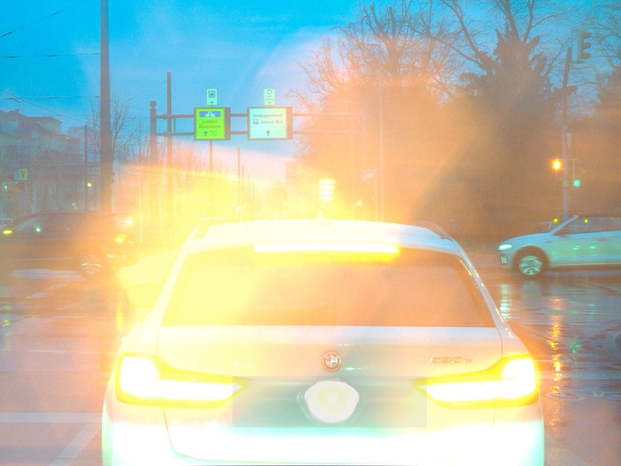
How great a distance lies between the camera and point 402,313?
489 cm

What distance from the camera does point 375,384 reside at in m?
4.88

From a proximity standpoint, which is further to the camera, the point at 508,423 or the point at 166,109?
the point at 166,109

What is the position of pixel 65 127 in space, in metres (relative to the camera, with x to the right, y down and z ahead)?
(-9.00, -3.85, 48.74)

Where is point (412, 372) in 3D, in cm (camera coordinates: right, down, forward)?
(37, 51, 488)

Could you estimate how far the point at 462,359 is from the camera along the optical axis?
4.88 m

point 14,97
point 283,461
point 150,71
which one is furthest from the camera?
point 150,71

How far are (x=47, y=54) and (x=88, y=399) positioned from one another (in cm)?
4483

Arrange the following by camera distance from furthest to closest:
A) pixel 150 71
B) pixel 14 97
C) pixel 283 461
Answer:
pixel 150 71
pixel 14 97
pixel 283 461

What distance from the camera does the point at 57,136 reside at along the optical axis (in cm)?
4860

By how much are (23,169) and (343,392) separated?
1773 inches

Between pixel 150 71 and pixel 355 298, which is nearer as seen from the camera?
pixel 355 298

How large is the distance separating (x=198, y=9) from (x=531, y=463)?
213ft

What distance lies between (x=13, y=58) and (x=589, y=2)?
114 ft

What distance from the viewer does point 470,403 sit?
194 inches

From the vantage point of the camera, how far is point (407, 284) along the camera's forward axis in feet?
16.1

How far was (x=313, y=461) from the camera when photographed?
191 inches

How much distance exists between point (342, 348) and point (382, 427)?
32cm

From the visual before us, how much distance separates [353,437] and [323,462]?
143mm

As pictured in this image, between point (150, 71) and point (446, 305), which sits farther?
point (150, 71)

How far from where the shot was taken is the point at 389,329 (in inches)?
195

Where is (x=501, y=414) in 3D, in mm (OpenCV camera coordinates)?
(705, 665, 4930)

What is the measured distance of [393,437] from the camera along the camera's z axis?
488 cm
